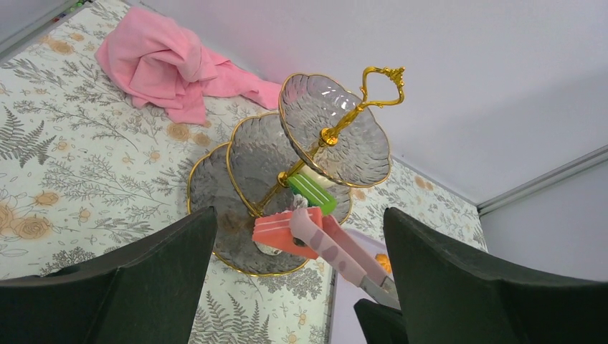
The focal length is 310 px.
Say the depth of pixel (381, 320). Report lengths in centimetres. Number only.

21.4

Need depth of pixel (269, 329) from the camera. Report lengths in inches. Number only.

17.4

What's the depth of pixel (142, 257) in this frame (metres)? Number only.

0.085

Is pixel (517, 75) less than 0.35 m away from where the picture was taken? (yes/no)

no

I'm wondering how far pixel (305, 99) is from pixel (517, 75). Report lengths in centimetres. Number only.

54.7

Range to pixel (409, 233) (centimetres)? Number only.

11.5

